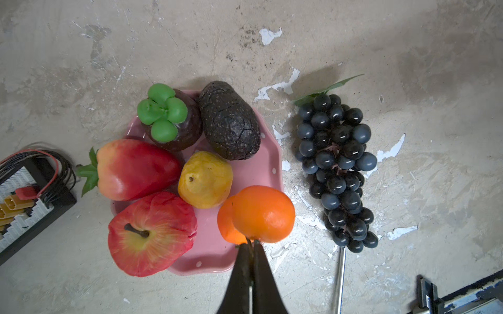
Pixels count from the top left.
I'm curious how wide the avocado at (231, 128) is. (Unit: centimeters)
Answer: 5.1
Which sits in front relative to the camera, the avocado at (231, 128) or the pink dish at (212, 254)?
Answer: avocado
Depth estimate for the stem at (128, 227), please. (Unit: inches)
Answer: 5.5
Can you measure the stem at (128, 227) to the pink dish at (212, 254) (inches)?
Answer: 4.1
